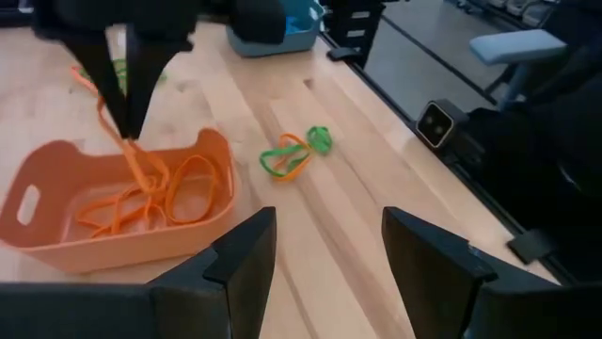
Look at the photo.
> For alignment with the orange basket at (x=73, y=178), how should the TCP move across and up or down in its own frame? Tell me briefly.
Shift 210 mm left and 39 mm down.
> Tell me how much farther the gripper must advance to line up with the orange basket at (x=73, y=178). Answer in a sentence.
The along-axis distance from the fingertips to the orange basket at (x=73, y=178) works out to 147 mm.
